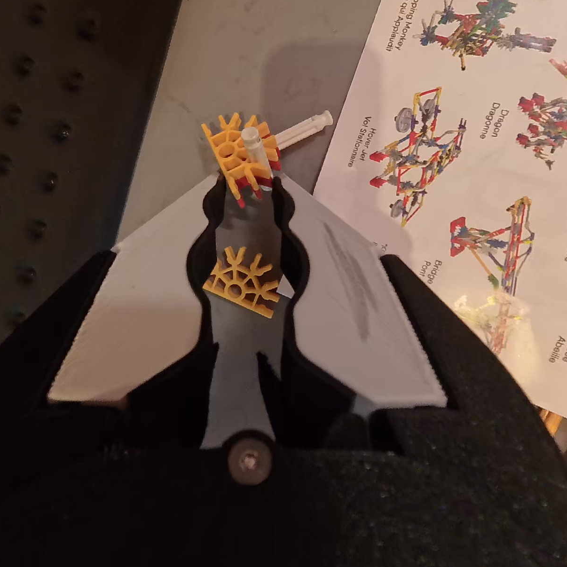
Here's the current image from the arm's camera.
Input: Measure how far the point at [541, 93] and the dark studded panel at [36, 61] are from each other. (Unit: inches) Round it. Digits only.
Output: 8
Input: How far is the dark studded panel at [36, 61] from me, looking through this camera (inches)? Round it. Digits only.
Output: 5
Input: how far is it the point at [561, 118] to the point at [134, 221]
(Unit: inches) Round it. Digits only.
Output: 7
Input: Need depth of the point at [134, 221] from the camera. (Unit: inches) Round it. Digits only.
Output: 7
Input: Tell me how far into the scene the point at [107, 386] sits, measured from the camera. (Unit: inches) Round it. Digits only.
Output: 3
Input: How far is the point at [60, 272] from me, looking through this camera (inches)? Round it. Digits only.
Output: 6
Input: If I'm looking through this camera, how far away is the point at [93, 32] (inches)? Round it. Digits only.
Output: 5
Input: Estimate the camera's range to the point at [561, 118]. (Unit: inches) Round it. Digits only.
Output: 5
